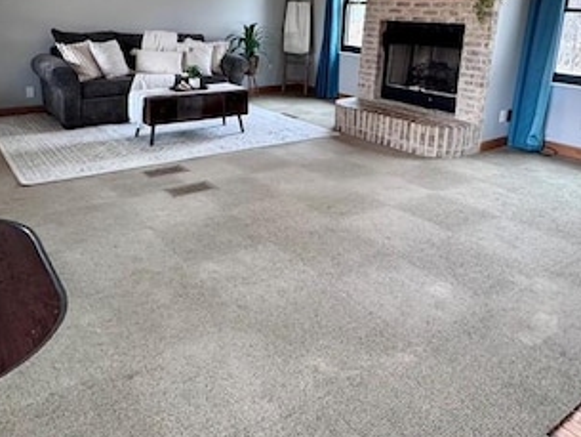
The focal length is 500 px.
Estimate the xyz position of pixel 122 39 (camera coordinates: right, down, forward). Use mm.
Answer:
(-2030, -2175, 5645)

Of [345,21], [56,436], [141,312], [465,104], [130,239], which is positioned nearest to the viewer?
[56,436]

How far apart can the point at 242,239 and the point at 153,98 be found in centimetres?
204

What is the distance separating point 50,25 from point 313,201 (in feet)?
13.1

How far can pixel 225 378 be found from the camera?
195 cm

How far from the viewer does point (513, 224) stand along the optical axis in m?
3.32

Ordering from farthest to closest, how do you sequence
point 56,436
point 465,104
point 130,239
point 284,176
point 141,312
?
point 465,104 → point 284,176 → point 130,239 → point 141,312 → point 56,436

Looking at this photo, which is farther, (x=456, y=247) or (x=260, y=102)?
(x=260, y=102)

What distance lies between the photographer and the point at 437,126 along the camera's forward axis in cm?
455

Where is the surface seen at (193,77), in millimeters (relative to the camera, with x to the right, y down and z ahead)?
(-986, -1441, 4815)

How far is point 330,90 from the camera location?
708 cm

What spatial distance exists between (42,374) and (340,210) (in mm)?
2029

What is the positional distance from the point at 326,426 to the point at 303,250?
1.18 m

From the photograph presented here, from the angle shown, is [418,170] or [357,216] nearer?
[357,216]

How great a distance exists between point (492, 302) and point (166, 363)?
150cm

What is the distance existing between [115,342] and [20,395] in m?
0.37

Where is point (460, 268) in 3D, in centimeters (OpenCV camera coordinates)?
(88, 23, 277)

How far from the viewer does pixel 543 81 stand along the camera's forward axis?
4.64 meters

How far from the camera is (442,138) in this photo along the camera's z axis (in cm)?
454

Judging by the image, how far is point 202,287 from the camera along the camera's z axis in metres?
2.47

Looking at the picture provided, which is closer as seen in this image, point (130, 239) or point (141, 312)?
point (141, 312)

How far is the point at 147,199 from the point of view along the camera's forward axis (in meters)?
3.38

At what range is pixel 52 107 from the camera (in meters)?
5.17
